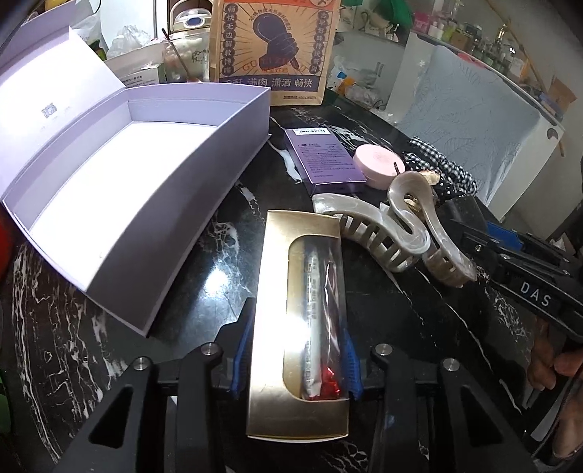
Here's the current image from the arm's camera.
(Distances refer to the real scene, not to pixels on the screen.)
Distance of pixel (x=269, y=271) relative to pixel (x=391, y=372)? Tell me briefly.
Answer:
Estimated: 6.2 cm.
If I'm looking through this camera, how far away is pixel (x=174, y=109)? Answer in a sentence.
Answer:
I'd say 23.2 cm.
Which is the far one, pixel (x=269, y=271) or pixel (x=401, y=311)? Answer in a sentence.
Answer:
Pixel (x=401, y=311) is the farther one.
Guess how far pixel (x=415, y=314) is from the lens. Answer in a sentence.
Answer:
That's 13.5 cm.
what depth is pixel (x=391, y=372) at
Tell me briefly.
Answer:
Somewhere near 6.3 cm.
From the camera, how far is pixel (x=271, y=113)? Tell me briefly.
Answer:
Somewhere near 27.9 cm.
